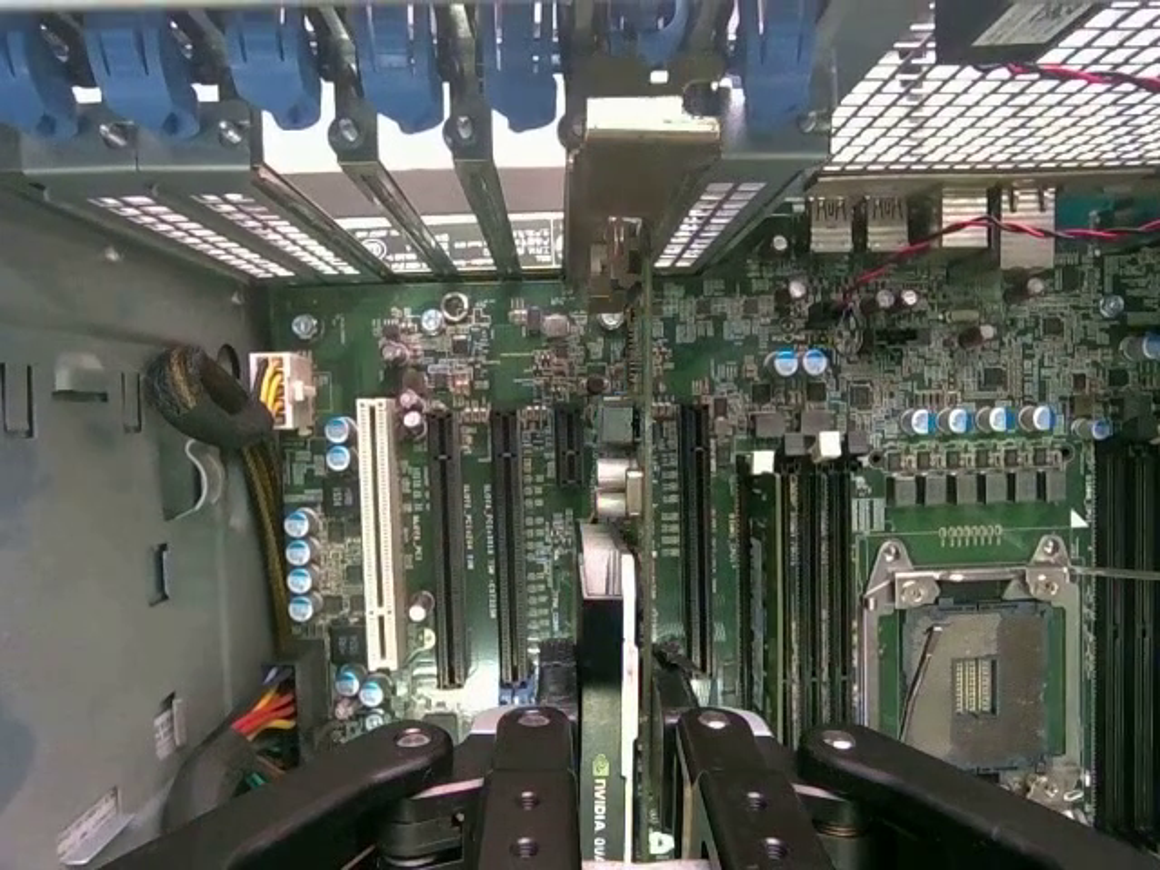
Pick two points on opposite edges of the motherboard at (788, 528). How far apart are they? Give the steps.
Real span: about 28.4 cm
Endpoints: (289, 569), (1138, 500)
Span in the image = sqrt((1138 - 289)^2 + (569 - 500)^2) = 852 px
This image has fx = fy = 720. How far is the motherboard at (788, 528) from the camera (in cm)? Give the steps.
Depth = focal length * real span / span in the image = 720 * 28.4 / 852 = 24.0 cm
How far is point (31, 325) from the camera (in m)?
0.135
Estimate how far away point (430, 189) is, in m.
0.145
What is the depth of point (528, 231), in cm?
18.2
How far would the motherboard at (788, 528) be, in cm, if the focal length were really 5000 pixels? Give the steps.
Depth = focal length * real span / span in the image = 5000 * 28.4 / 852 = 166.7 cm
